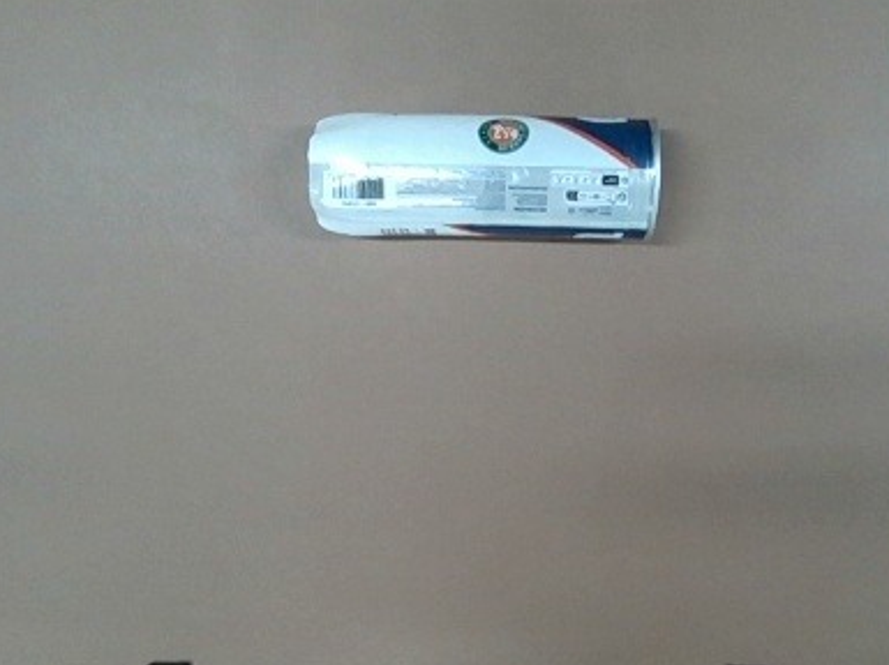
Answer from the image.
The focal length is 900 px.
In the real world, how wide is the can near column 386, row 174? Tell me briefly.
Maybe 0.071m.

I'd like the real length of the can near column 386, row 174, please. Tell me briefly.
It's 0.207m long.

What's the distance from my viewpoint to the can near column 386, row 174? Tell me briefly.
The depth is 0.530m.

